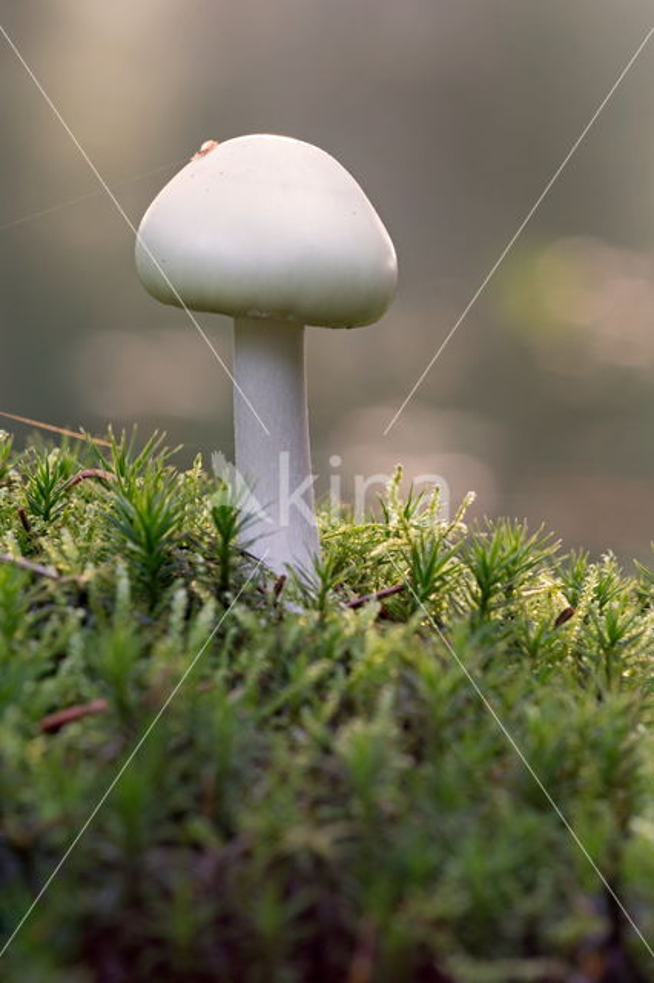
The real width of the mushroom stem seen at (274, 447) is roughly 0.7 inches.
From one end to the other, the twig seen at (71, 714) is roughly 0.5 inches.
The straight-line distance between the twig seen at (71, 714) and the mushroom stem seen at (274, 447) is 5.2 inches.
